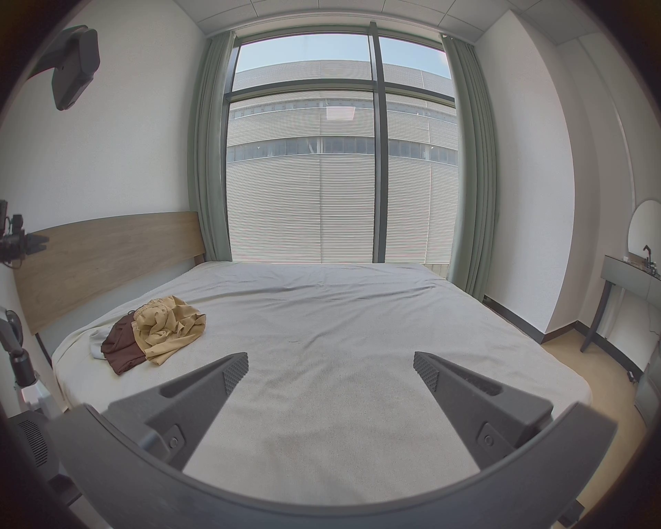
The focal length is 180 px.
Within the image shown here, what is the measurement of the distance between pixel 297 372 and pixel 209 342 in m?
0.33

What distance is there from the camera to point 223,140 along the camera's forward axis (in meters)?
1.32

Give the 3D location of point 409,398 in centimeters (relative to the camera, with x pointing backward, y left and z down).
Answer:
(-32.1, -17.8, 29.7)

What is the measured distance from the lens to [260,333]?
0.57 metres

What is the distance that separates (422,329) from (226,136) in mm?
2114

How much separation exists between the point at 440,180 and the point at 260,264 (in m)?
1.71

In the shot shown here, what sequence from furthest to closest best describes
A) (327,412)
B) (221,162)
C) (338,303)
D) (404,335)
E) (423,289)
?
(221,162) → (423,289) → (338,303) → (404,335) → (327,412)

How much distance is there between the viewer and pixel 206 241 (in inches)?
56.42

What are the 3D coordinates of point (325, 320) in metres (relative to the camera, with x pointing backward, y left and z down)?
(-0.659, 0.016, 0.212)

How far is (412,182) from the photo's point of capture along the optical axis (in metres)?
1.35

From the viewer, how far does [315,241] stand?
1594 mm

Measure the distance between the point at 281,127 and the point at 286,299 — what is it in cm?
149.9

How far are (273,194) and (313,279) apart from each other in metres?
0.90

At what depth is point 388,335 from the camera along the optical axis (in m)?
0.56

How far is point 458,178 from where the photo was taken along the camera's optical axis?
1313 millimetres

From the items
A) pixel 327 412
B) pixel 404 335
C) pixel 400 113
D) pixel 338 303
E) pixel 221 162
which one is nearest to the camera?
pixel 327 412

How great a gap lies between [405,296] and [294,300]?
1.792ft

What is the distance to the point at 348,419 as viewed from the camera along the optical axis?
11.43 inches

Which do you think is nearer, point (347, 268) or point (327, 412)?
point (327, 412)

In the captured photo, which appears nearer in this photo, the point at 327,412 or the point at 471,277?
the point at 327,412

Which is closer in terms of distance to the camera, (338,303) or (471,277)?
(338,303)

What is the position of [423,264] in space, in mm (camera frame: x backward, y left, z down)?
(-1521, -854, 0)

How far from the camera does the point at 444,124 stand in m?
1.20
